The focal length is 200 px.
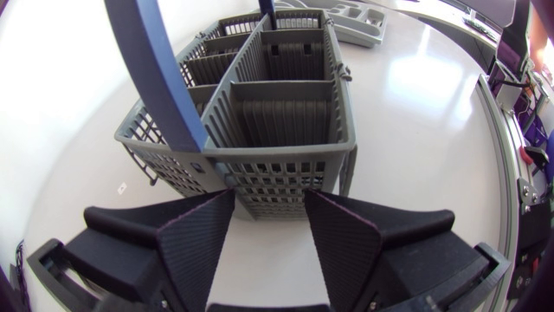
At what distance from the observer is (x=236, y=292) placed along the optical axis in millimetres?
135

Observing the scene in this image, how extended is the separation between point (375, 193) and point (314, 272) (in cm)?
9.7

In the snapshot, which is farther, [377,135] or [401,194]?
[377,135]

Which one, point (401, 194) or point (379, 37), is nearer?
point (401, 194)

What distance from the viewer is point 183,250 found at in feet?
0.18

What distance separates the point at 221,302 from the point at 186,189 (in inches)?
4.36

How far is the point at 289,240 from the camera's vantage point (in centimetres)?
16.1

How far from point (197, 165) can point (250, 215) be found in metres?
0.08

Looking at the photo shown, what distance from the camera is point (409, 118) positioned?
22.3 centimetres

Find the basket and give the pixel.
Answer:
(287,120)

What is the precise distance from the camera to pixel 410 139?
202 mm

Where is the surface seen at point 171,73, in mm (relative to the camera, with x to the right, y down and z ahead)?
(-40, -28, 70)

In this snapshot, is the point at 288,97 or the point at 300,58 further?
the point at 300,58

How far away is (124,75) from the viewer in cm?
46.5

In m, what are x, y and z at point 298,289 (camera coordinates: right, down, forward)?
(0.025, 0.125, 0.131)

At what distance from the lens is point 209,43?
214 millimetres

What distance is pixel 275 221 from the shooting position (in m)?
0.17

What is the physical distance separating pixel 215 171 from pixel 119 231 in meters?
0.07
